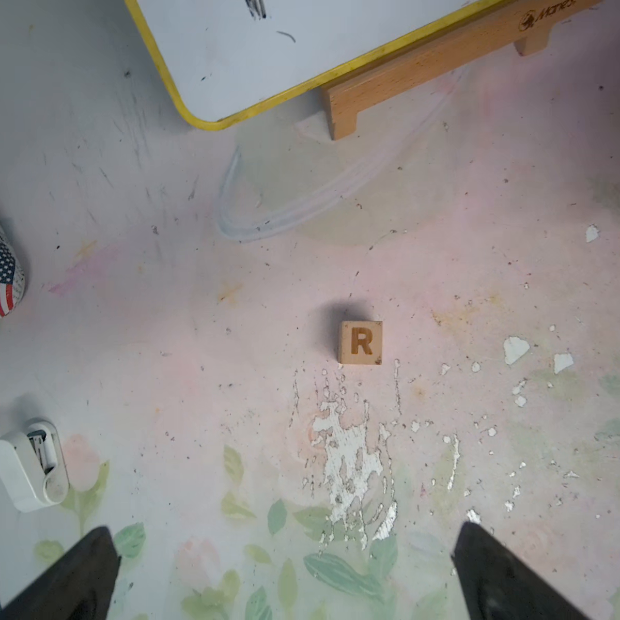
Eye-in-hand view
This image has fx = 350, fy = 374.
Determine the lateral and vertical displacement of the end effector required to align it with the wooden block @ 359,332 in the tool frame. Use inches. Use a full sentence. To line the gripper up with the wooden block @ 359,332 in its own frame, it should move 2.1in right and 1.0in down.
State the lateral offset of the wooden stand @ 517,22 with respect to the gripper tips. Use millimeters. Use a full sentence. Lining my fingers up with the wooden stand @ 517,22 takes a sideways move of 148mm right.
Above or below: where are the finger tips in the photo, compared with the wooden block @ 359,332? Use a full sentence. In the photo, the finger tips are below the wooden block @ 359,332.
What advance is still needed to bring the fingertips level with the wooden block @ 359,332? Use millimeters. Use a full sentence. The forward offset of the wooden block @ 359,332 from the gripper's fingertips along the tool axis is 162mm.
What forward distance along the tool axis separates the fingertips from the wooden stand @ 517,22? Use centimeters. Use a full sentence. The approach depth from the fingertips to the wooden stand @ 517,22 is about 21.8cm.
